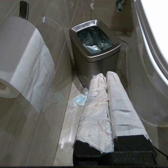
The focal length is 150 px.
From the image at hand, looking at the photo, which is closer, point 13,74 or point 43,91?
point 13,74

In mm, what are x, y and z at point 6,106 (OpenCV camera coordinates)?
(-169, 49, 337)

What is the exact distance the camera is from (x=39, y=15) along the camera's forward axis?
0.437 meters

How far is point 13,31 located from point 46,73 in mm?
85

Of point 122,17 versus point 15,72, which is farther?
point 122,17

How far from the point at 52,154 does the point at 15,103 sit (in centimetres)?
40.7

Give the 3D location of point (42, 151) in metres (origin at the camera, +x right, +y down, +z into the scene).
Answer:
(-0.152, 0.249, 0.560)

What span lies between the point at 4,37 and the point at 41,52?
56 mm

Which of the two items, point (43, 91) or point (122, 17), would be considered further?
point (122, 17)

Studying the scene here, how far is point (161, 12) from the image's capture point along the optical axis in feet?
1.569

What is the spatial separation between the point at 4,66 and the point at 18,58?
2.1 centimetres

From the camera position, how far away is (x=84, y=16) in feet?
3.380

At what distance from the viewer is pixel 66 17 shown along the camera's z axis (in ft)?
2.235

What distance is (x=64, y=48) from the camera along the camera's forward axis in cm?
71.3

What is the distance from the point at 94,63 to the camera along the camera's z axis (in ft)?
2.030

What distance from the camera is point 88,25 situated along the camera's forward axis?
0.700 m

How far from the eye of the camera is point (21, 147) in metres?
0.411
